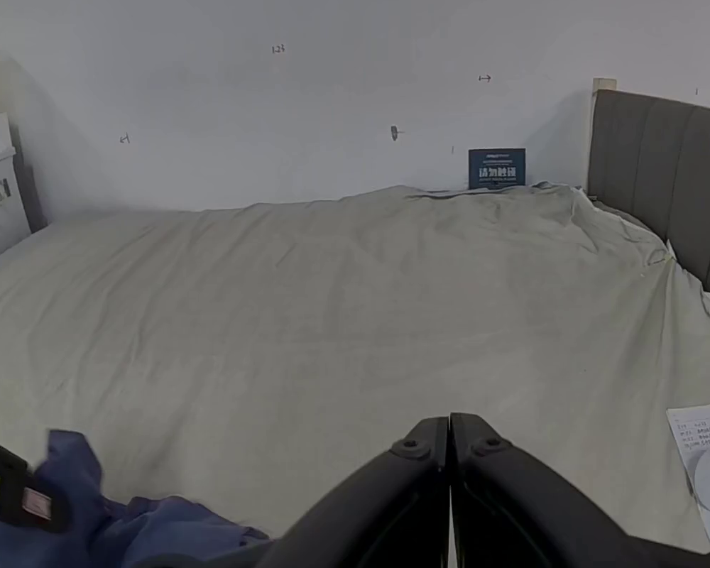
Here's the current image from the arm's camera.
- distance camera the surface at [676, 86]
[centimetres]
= 89.1
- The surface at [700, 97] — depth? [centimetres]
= 88.2
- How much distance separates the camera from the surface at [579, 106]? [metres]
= 1.003
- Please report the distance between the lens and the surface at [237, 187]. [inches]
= 51.6
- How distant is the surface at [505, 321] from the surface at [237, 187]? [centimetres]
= 104.8
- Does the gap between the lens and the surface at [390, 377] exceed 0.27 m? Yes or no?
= yes
